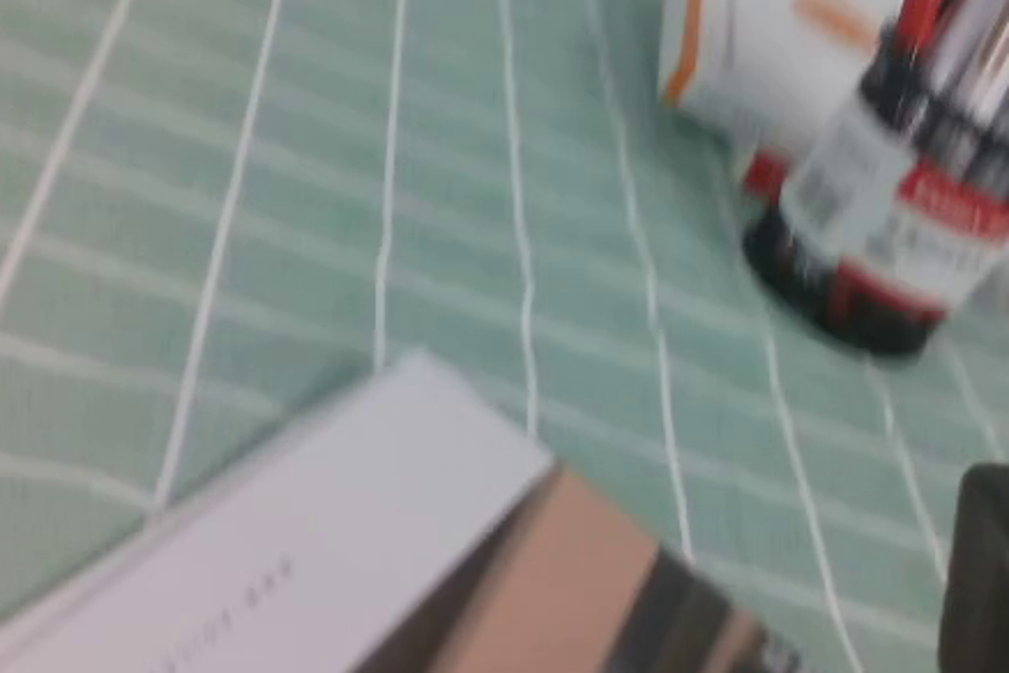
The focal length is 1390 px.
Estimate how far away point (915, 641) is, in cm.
40.5
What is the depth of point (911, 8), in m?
0.50
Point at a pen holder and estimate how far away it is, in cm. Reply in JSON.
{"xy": [908, 197], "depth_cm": 48.8}
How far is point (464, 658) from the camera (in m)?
0.31
